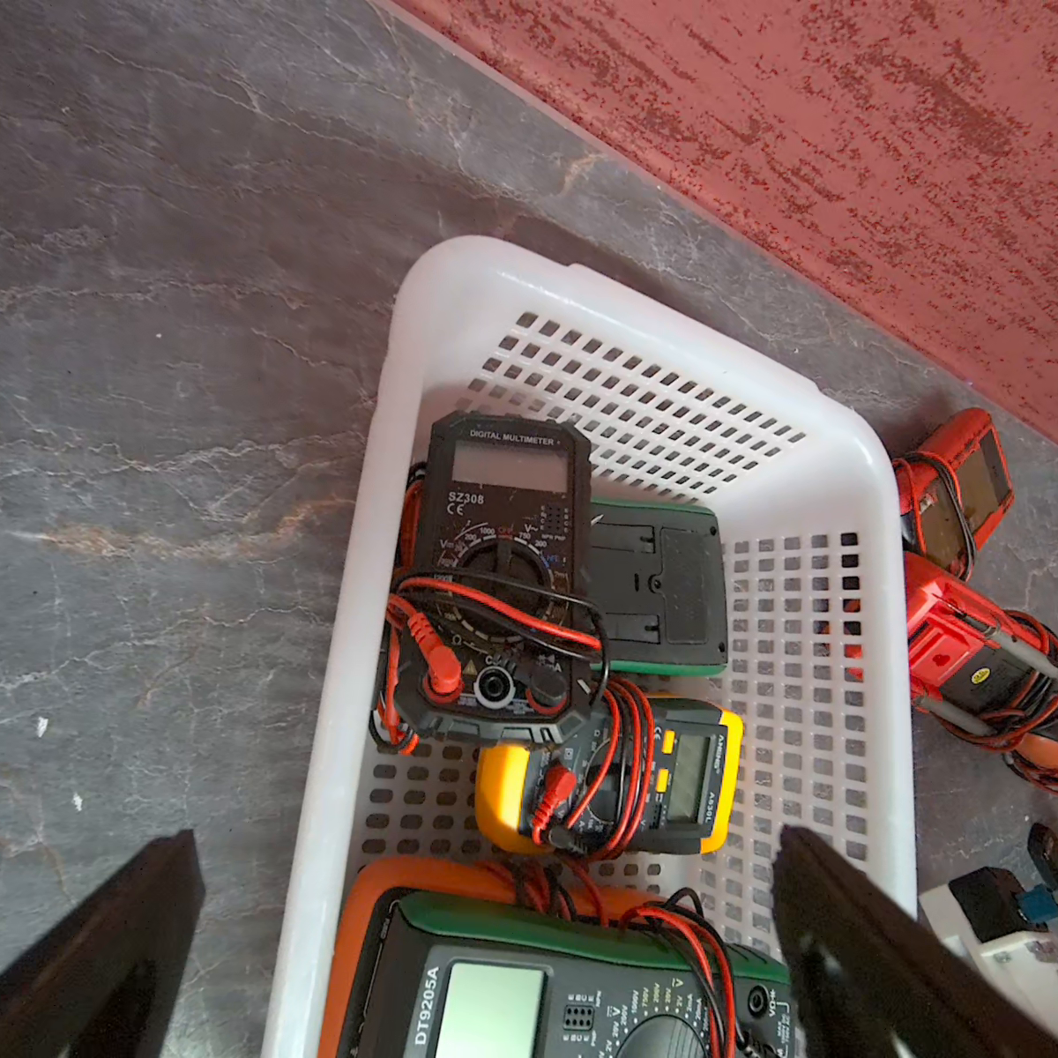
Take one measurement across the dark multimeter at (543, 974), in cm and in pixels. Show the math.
Actual span ≈ 12.2 cm
Edge pixels: (354, 974), (693, 974)
Apparent span = 693 − 354 = 339 px
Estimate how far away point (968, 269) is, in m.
0.466
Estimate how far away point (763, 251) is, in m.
0.448
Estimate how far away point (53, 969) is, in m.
0.067
